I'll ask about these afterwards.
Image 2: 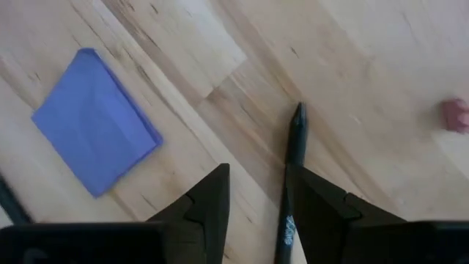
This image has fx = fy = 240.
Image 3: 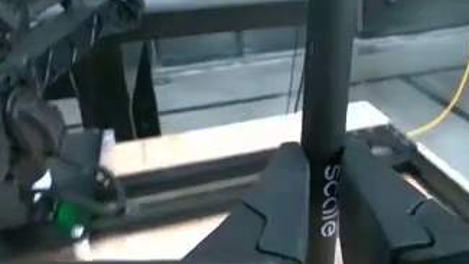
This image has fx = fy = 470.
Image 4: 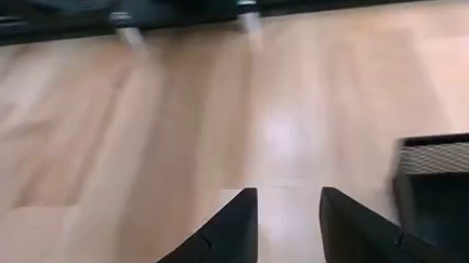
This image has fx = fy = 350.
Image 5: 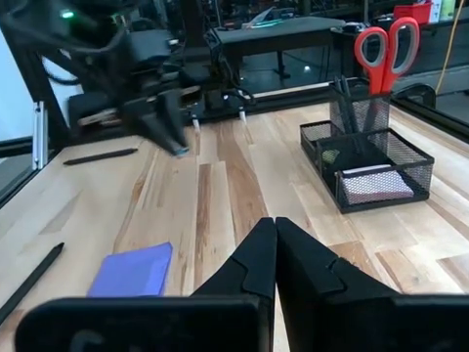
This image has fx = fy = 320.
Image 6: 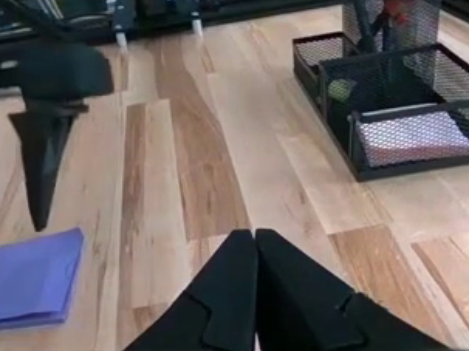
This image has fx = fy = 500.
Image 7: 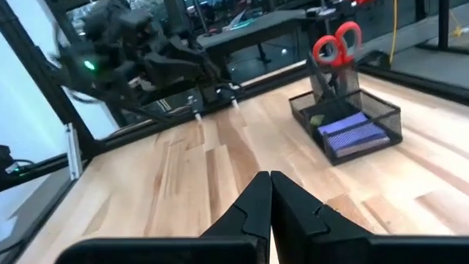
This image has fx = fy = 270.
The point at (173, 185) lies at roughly forty-five centimetres from the camera.
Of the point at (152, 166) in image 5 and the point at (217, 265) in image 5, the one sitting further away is the point at (152, 166) in image 5.
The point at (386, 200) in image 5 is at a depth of thirty-six centimetres.
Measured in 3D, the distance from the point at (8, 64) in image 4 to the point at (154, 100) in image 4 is seventeen centimetres.
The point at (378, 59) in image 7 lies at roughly sixty-one centimetres from the camera.
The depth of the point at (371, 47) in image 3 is three hundred fifty-seven centimetres.
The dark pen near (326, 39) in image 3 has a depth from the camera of nine centimetres.
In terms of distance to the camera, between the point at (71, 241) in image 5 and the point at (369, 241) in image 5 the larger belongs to the point at (71, 241) in image 5.
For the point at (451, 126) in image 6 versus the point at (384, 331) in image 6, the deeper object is the point at (451, 126) in image 6.
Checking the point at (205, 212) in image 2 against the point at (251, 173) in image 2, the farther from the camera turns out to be the point at (251, 173) in image 2.
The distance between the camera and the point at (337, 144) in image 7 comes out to thirty-six centimetres.
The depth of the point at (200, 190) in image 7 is forty-two centimetres.
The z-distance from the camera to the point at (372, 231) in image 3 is seven centimetres.
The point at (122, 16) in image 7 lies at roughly forty-four centimetres from the camera.
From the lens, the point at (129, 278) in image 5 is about thirty-two centimetres away.
